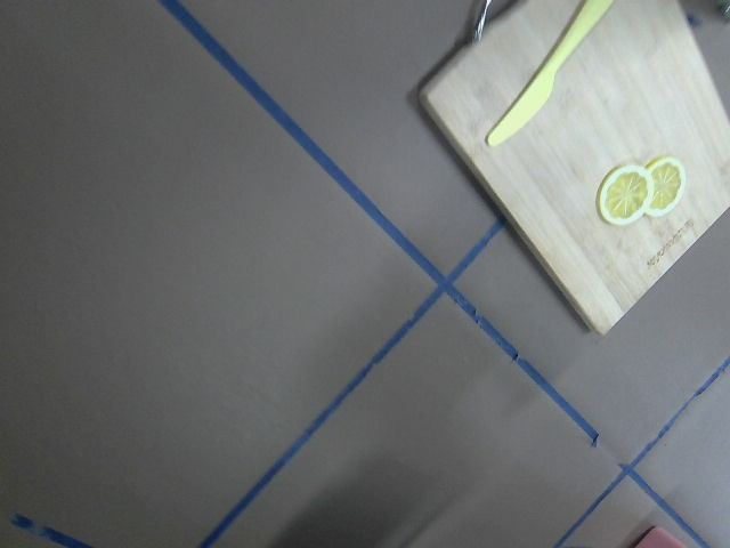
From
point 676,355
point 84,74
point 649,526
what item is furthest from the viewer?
point 649,526

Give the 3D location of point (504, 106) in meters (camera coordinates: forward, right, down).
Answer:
(0.456, 0.120, -0.146)

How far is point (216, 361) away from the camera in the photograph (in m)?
0.46

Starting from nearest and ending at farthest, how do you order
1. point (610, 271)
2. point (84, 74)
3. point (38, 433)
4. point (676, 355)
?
point (84, 74), point (38, 433), point (610, 271), point (676, 355)

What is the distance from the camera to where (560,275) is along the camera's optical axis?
20.97 inches

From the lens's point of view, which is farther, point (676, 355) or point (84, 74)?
point (676, 355)

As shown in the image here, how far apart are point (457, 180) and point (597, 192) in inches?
5.73

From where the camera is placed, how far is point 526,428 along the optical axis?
1.975 ft

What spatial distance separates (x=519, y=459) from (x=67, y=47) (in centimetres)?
58.6

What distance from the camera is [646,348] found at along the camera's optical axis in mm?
626

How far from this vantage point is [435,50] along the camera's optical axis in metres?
0.44

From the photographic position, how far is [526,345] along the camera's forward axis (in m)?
0.56

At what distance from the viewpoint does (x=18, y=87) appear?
0.35 m

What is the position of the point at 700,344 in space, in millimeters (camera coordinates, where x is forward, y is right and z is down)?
(655, 415, 83)

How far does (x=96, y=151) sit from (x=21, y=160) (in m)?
0.05

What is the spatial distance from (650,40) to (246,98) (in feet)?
1.21

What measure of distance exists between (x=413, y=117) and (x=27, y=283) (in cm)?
32.9

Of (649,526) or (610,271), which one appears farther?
(649,526)

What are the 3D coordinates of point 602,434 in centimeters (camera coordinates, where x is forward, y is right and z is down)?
(64.7, 28.9, 19.2)

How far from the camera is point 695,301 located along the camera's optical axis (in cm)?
62.9

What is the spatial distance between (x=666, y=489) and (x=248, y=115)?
72.4cm

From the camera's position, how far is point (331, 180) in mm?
443

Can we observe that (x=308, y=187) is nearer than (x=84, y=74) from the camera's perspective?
No
